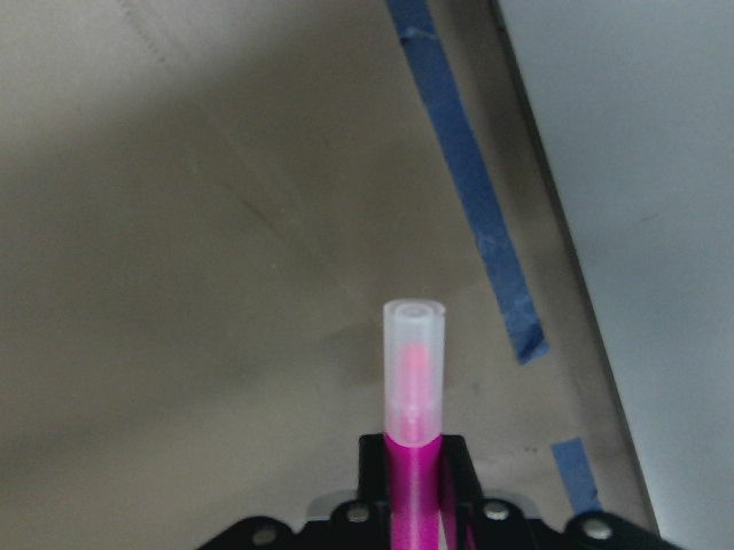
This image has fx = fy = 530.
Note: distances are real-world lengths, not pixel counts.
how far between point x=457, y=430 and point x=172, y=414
~94 millimeters.
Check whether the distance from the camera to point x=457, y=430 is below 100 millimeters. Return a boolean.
False
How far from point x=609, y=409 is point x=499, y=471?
~41 millimeters.
